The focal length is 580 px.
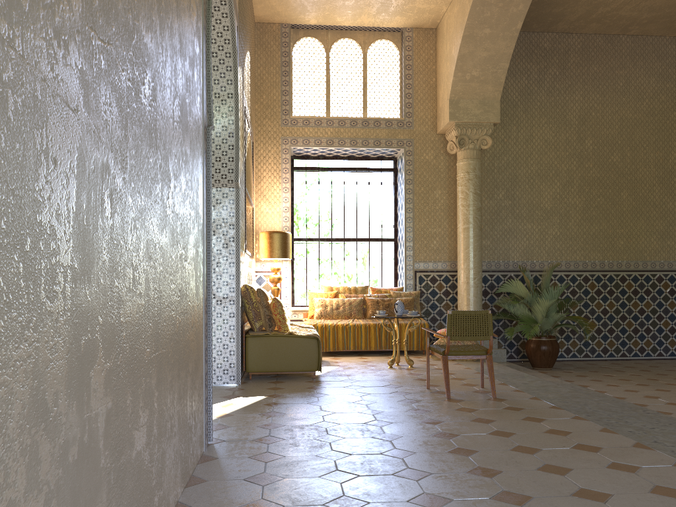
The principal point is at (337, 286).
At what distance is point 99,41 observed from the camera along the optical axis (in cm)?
247

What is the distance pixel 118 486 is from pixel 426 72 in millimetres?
13758

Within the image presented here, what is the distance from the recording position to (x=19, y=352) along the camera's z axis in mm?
1725

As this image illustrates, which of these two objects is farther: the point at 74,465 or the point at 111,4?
the point at 111,4

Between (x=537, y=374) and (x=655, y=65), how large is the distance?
9.34m

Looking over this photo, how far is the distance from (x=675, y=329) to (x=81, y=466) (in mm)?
16099

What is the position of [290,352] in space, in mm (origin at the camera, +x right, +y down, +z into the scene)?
(-788, 1087, 9626)

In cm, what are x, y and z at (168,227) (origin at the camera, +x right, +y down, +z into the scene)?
(-112, -39, 386)

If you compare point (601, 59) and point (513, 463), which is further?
point (601, 59)

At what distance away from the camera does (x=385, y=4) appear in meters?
13.3

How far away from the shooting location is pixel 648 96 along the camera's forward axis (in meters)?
15.0

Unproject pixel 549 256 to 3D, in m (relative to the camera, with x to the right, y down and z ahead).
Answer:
(5.36, -0.75, 14.81)

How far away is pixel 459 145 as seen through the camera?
536 inches

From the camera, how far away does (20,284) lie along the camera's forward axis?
1.73 m

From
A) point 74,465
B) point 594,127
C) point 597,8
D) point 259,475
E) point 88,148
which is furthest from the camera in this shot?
point 594,127

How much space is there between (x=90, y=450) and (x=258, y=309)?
757 cm

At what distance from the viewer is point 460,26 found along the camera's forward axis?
12.5 metres

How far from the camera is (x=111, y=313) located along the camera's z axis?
8.59 ft

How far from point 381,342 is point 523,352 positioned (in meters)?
4.06

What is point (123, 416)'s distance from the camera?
280 centimetres

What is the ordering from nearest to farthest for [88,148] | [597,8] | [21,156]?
[21,156] < [88,148] < [597,8]

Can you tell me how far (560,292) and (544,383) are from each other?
4.50m

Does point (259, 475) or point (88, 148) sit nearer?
point (88, 148)
